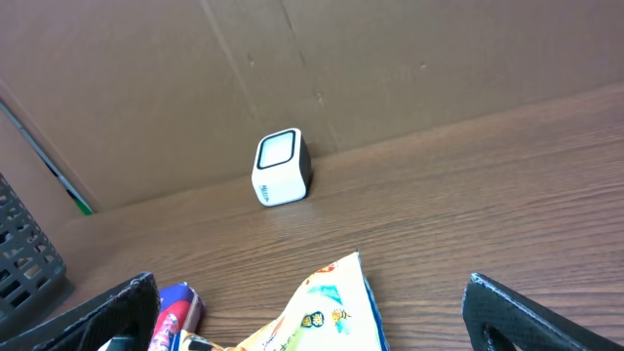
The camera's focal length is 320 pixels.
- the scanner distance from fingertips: 437 millimetres.
